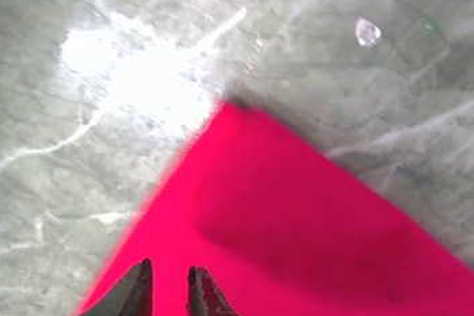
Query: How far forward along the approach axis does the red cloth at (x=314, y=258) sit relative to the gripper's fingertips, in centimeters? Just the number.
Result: 1.3
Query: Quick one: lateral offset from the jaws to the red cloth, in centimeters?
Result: 4.4 to the right
